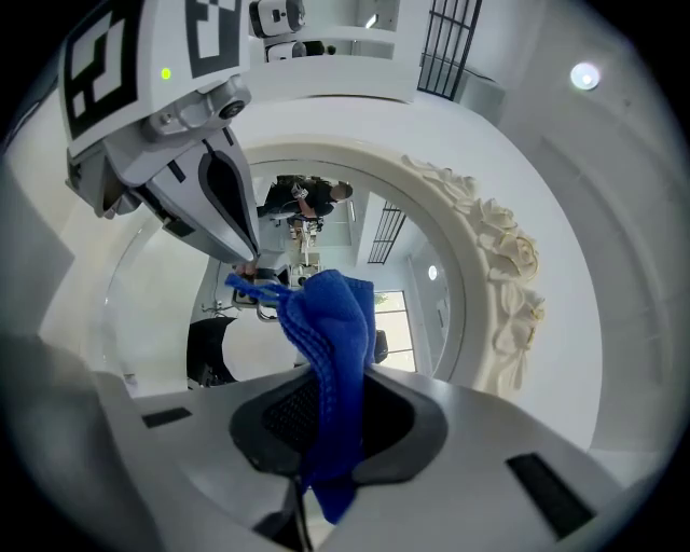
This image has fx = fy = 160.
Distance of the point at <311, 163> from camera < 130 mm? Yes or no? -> no
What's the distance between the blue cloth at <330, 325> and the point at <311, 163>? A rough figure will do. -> 282 mm
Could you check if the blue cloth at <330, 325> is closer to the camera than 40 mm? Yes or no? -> no
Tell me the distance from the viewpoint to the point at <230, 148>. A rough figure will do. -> 92 mm
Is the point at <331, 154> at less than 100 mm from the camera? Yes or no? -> no
